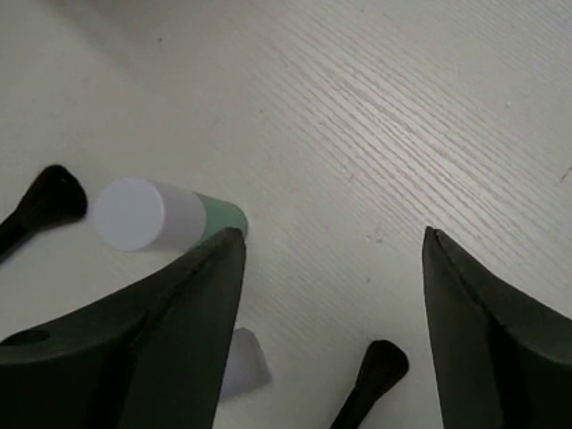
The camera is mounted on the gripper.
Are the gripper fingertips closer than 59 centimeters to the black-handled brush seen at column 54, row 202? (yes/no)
Yes
